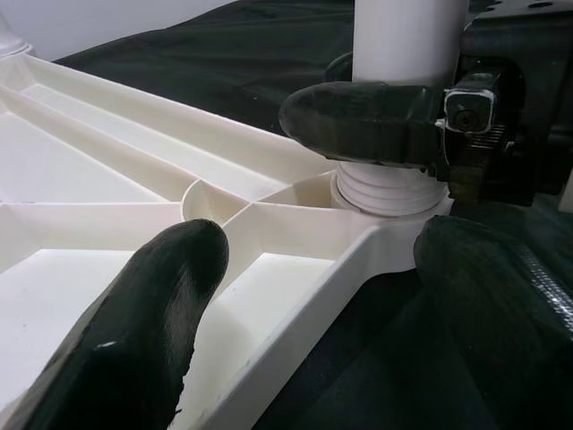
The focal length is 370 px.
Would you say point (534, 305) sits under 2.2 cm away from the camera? no
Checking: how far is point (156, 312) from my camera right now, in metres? 0.054 m
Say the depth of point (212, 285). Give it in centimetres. 8.8 cm
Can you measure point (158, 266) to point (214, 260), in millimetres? 25 mm
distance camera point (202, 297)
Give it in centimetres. 7.8 cm
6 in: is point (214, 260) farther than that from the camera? no
